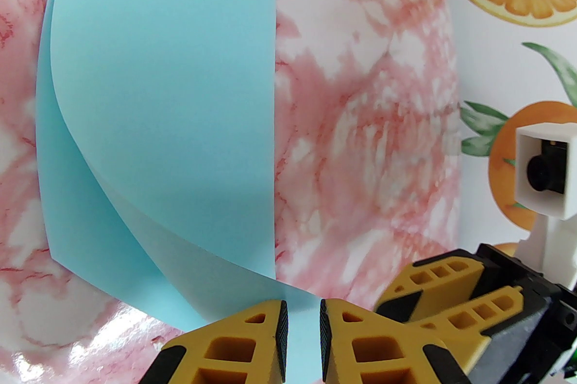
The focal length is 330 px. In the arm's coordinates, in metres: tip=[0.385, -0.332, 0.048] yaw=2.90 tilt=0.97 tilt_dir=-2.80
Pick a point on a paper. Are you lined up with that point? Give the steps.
Paper: at (160, 94)
Spot straight below the gripper: (205, 270)
Error right in the image ≈ -0.017 m
Error up in the image ≈ 0.065 m
Image right, in the arm's axes = (cos(yaw), sin(yaw)) = (cos(2.90), sin(2.90)) = (-0.971, 0.239)
Image up, in the arm's axes = (-sin(yaw), cos(yaw)) = (-0.239, -0.971)
Move = error right × image right + error up × image up = -0.017 × (-0.971, 0.239) + 0.065 × (-0.239, -0.971) = (0.001, -0.067) m
Target = tip + move = (0.385, -0.332) + (0.001, -0.067) = (0.386, -0.399) m
Length of the move = √(0.001² + (-0.067)²) = 0.067 m
Lined up (within 0.02 m)? 0.067 ≥ 0.02, so no
